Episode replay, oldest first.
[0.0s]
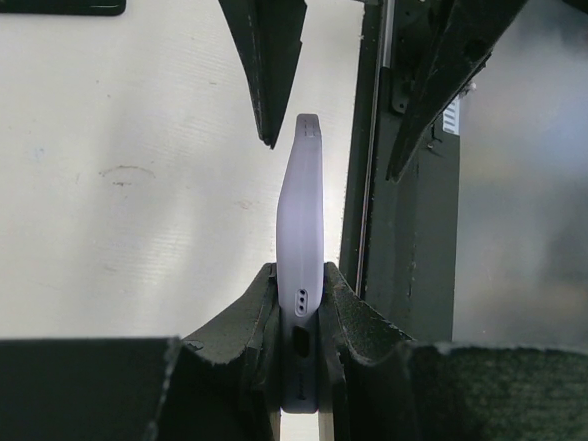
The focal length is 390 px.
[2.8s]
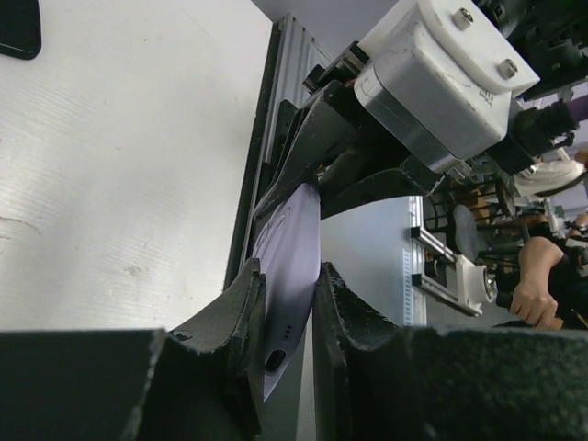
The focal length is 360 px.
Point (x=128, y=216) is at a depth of 38.0 centimetres.
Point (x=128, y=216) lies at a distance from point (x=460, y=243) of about 173.4 centimetres.
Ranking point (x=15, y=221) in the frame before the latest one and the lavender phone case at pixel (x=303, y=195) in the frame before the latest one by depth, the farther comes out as point (x=15, y=221) in the frame before the latest one.
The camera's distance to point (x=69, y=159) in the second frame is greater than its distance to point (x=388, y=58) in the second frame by 24.8 centimetres.
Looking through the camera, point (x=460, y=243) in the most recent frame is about 178.9 centimetres away.
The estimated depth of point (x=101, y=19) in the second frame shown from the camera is 40.6 centimetres.
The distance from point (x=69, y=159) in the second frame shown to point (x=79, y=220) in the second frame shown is 6.1 centimetres.
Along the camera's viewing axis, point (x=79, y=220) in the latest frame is 34.2 centimetres out.
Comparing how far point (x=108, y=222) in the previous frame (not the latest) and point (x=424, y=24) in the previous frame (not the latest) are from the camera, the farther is point (x=424, y=24) in the previous frame (not the latest).
